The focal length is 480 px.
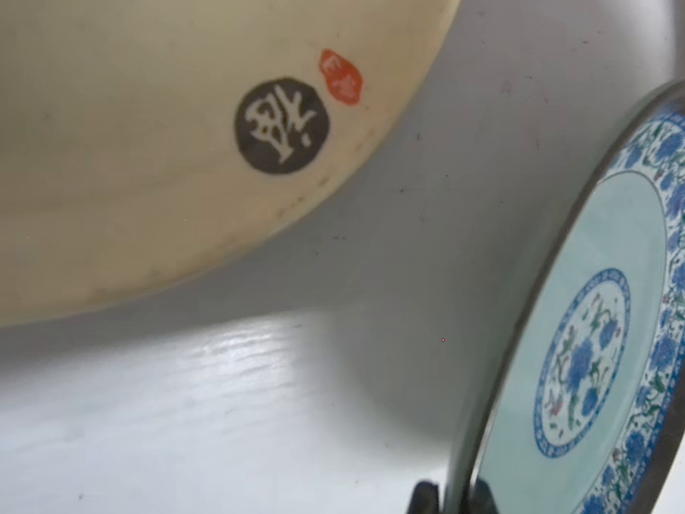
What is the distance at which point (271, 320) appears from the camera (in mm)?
119

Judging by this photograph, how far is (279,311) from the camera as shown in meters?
0.119

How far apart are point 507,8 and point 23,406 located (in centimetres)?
12.9

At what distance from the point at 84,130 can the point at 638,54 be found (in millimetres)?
147

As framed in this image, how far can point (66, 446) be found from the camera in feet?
0.368

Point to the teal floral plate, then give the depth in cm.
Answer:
(590, 343), 13.3 cm

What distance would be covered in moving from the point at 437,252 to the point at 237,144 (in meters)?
0.060

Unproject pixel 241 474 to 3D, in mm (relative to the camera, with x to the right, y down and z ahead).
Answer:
(-23, 50, 131)

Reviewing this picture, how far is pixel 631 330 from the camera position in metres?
0.144

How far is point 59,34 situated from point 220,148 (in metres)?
0.028

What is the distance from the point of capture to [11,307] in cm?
8.2

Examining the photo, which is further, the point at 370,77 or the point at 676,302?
the point at 676,302

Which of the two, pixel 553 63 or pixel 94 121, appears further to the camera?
pixel 553 63

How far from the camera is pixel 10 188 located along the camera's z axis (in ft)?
0.282

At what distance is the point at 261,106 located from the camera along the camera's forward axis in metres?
0.095

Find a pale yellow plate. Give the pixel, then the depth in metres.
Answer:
(99, 29), 0.087 metres

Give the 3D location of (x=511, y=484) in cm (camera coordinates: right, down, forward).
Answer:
(4.6, 5.7, 12.6)

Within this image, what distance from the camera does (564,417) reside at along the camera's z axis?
0.443 feet

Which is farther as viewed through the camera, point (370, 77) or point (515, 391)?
point (515, 391)
